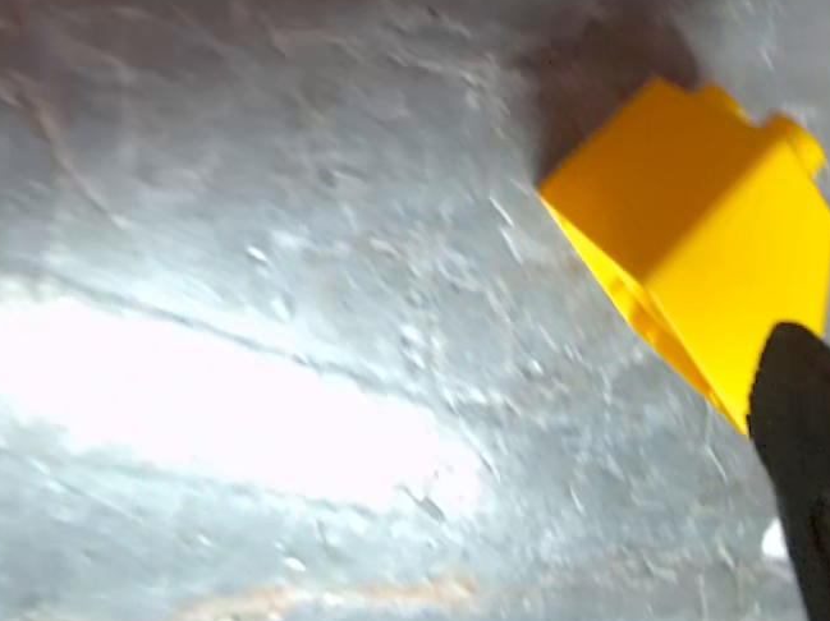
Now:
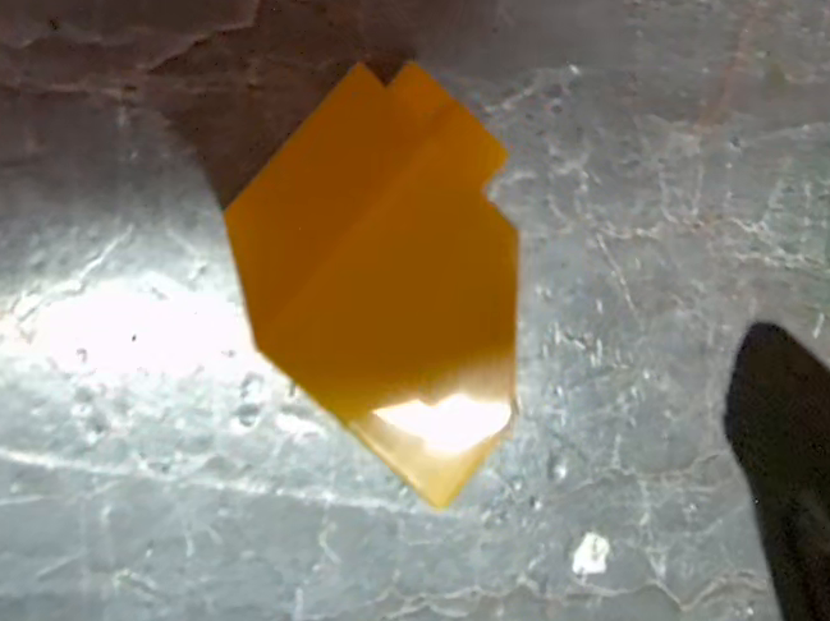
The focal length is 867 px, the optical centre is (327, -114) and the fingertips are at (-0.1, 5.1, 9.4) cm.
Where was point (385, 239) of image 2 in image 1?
[743, 212]
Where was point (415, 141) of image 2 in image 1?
[760, 140]
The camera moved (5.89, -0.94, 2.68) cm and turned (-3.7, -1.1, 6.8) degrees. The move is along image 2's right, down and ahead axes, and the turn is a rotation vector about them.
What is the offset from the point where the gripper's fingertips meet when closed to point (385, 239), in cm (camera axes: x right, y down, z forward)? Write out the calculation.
Same point in image 1: (743, 212)
Lens distortion: small
Without the rotation = (743, 212) rotated by (3.7, 1.1, -6.8) degrees = (787, 101)
Shift in x = 787 − 385 = 402 px
Pixels from centre = 787 − 327 = 460 px
Depth = (focal length × move right − pixels from centre × move ahead) ÷ shift = (867 × 5.89 − 460 × 2.68) ÷ 402 = (5106.63 − 1232.8) ÷ 402 = 3873.83 ÷ 402 = 9.6 cm
Right of the camera ≈ 0.7 cm
Down from the camera ≈ 3.7 cm
From the fingertips = (right, down, depth) − fingertips = (0.7, 3.7, 9.6) − (-0.1, 5.1, 9.4) = (0.8, -1.4, 0.2) cm
Is that point where the fingertips would close? maybe
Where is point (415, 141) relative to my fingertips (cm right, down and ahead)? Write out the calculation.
Same point in image 1: (760, 140)
Lens distortion: small
Without the rotation = (760, 140) rotated by (3.7, 1.1, -6.8) degrees = (798, 29)
Shift in x = 798 − 415 = 383 px
Pixels from centre = 798 − 327 = 471 px
Depth = (focal length × move right − pixels from centre × move ahead) ÷ shift = (867 × 5.89 − 471 × 2.68) ÷ 383 = (5106.63 − 1262.28) ÷ 383 = 3844.35 ÷ 383 = 10.0 cm
Right of the camera ≈ 1.0 cm
Down from the camera ≈ 2.8 cm
From the fingertips = (right, down, depth) − fingertips = (1.0, 2.8, 10.0) − (-0.1, 5.1, 9.4) = (1.1, -2.3, 0.6) cm
Is that point where the fingertips would close? no
